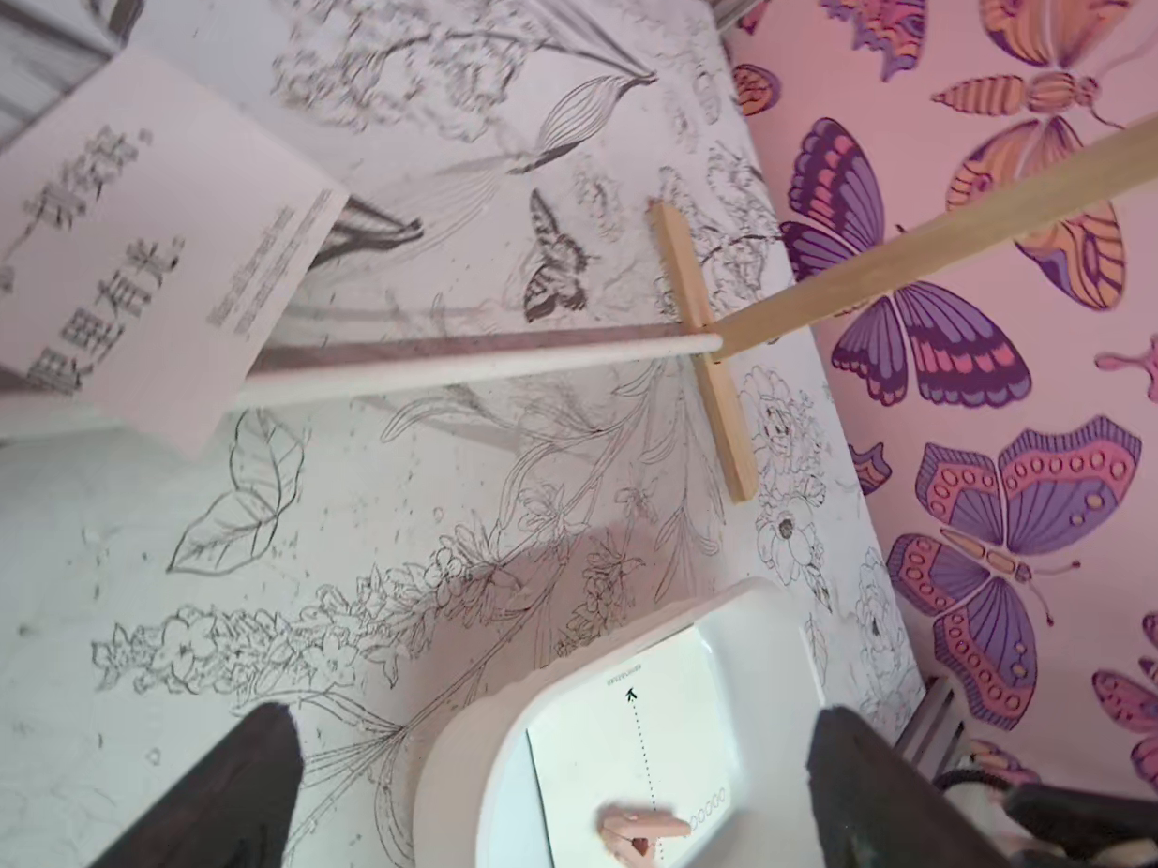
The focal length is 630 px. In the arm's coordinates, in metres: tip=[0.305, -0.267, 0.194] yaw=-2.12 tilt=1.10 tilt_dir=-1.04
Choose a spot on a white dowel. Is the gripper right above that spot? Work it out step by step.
White dowel: pixel (329, 381)
Going straight down, the gripper lands at: (201, 716)
Error right in the picture ≈ 0.019 m
Error up in the picture ≈ 0.120 m
Picture right, in the arm's axes = (cos(yaw), sin(yaw)) = (cos(-2.12), sin(-2.12)) = (-0.522, -0.853)
Picture up, in the arm's axes = (-sin(yaw), cos(yaw)) = (0.853, -0.522)
Move = error right × picture right + error up × picture up = 0.019 × (-0.522, -0.853) + 0.120 × (0.853, -0.522) = (0.092, -0.079) m
New position = tip + move = (0.305, -0.267) + (0.092, -0.079) = (0.397, -0.346) m
Length of the move = √(0.092² + (-0.079)²) = 0.121 m
Lined up (within 0.02 m)? 0.121 ≥ 0.02, so no
